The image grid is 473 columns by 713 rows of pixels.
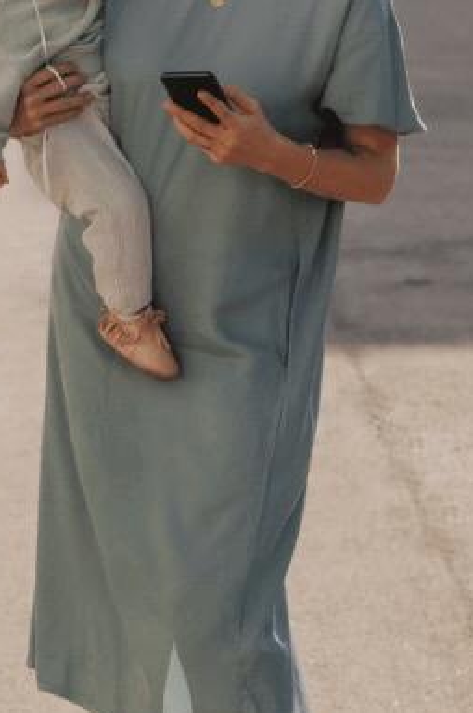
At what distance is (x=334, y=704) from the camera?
6.05 m

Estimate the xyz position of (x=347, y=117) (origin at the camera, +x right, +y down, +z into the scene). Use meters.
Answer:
(0.16, -0.35, 4.23)

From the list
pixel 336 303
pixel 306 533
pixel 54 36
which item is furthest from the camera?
pixel 336 303

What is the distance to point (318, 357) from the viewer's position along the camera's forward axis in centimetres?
445

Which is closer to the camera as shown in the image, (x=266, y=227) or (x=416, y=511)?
(x=266, y=227)

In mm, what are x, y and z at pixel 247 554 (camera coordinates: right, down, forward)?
(16, 293, 4332)

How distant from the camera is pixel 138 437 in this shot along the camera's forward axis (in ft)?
14.3

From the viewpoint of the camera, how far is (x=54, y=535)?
4539mm

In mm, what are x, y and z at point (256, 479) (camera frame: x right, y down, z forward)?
(30, 182, 4322)

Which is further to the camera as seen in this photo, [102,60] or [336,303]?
[336,303]

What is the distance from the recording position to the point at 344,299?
35.7ft

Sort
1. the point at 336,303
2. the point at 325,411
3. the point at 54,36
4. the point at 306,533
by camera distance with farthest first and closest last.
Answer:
the point at 336,303, the point at 325,411, the point at 306,533, the point at 54,36

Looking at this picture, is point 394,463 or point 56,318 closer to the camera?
point 56,318

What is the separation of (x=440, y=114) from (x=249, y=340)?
12.7 meters

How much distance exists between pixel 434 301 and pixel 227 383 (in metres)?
6.51

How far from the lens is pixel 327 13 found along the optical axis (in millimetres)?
4182

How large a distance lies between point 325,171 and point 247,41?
0.22 metres

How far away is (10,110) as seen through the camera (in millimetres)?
4148

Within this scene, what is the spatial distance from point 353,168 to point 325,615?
8.60 ft

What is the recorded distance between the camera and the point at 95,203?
4.19 meters

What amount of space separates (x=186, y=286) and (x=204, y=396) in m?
0.17

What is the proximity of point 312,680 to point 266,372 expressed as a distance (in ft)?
6.51
